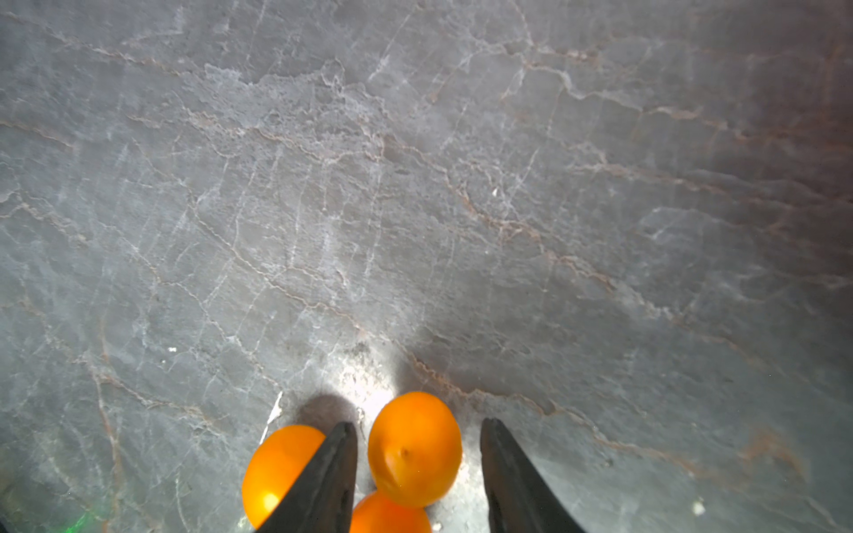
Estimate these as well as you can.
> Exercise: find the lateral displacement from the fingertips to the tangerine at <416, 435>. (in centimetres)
Left 0.1 cm
